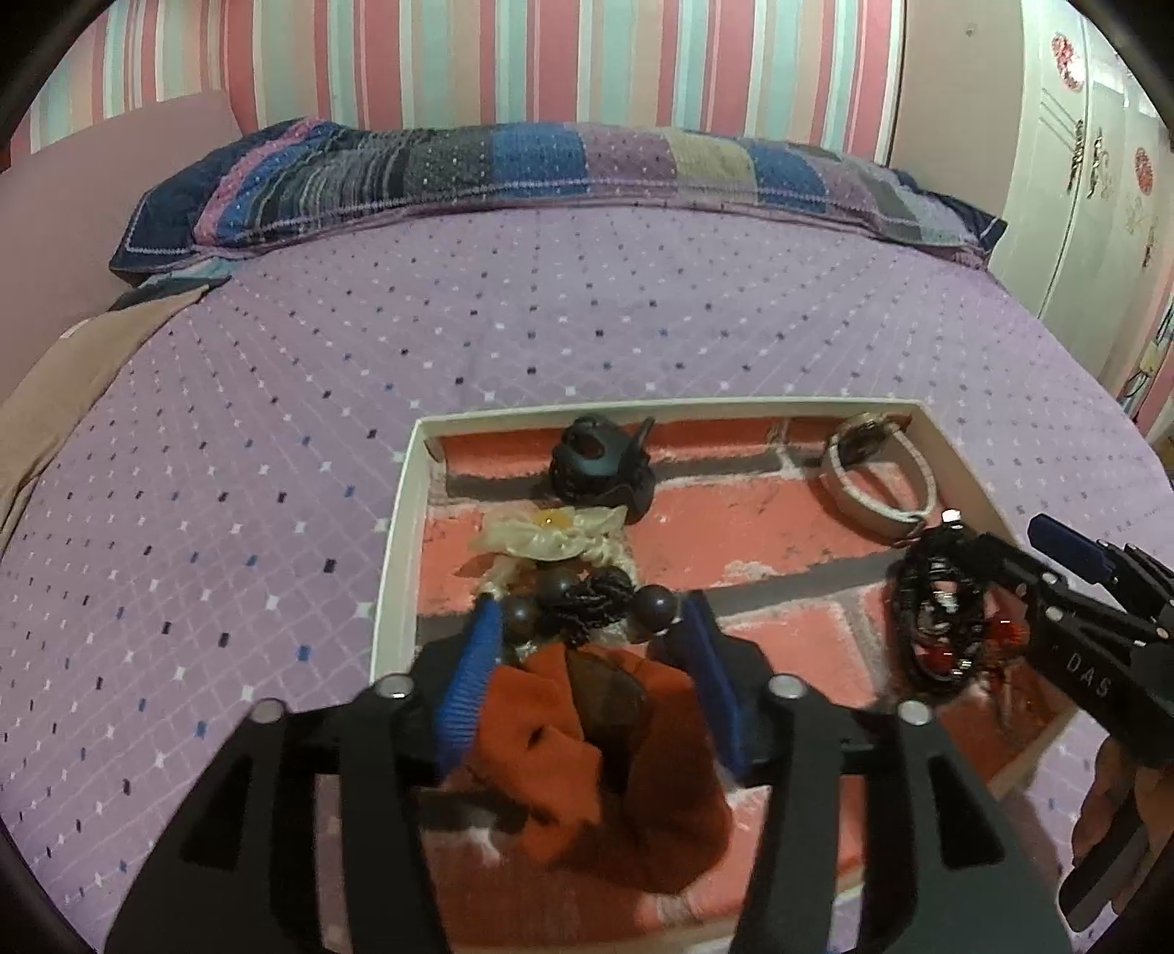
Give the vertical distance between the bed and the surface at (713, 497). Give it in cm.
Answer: ~0.0 centimetres
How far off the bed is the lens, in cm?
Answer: ~18.0 centimetres
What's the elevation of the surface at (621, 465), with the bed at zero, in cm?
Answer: ~3.2 centimetres
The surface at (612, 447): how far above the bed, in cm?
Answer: ~3.5 centimetres
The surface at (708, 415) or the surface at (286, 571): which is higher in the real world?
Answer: The surface at (708, 415)
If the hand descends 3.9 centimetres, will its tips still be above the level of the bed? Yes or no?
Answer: Yes
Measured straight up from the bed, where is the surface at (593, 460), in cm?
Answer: ~3.3 centimetres
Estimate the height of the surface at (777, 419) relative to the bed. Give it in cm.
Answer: ~1.9 centimetres
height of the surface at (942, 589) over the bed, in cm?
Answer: ~1.6 centimetres
